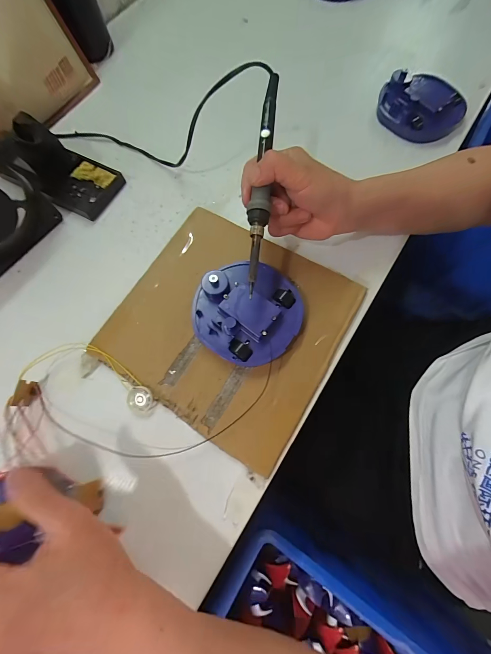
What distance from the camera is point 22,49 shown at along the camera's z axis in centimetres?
35.5

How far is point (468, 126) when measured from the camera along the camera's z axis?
39.0cm

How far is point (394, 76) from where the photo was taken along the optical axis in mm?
395

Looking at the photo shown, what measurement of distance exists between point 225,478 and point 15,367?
0.863 ft

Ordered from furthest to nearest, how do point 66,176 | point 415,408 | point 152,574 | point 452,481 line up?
point 66,176 → point 415,408 → point 452,481 → point 152,574

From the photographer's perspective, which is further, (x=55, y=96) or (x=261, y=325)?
(x=55, y=96)

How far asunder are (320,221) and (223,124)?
16.7cm

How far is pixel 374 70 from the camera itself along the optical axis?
449mm

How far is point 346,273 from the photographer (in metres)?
0.33

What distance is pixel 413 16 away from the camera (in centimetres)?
47.3

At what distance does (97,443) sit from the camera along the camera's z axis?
0.928 ft

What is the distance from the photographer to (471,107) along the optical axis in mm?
393

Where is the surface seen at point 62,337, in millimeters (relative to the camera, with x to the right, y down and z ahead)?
(-206, 11, 328)

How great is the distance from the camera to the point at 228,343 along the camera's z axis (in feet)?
0.94

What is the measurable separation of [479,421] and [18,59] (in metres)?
0.64

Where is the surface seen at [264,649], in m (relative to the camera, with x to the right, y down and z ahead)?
(0.013, 0.222, 0.201)

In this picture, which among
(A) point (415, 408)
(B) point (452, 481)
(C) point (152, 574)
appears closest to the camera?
(C) point (152, 574)

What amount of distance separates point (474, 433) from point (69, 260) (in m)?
0.45

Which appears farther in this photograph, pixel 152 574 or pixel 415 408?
pixel 415 408

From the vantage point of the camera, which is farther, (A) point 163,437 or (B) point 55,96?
(B) point 55,96

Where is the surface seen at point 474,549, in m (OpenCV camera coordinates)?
(0.216, 0.209, 0.272)

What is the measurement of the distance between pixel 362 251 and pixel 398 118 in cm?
20.0

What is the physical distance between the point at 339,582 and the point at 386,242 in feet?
1.37
